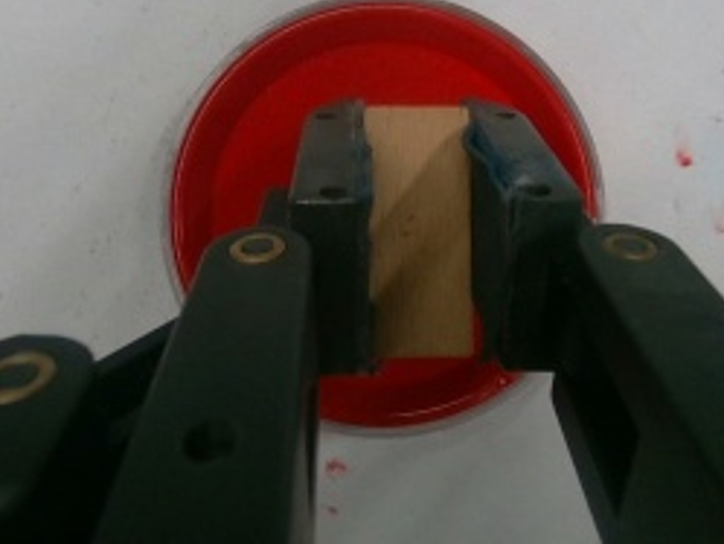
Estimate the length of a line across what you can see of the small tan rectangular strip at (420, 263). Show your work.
True size ≈ 4.1 cm
Edge pixels: (415, 110), (424, 357)
Size in the image = √((424 − 415)² + (357 − 110)²) = 247 px
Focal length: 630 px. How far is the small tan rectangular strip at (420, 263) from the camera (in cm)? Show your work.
Distance = focal length × true size / size in the image = 630 × 4.1 / 247 = 10.5 cm
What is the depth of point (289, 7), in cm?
13.0
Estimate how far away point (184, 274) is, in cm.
11.3
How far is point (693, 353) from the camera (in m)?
0.061
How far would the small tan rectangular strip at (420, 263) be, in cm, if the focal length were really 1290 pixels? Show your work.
Distance = focal length × true size / size in the image = 1290 × 4.1 / 247 = 21.4 cm
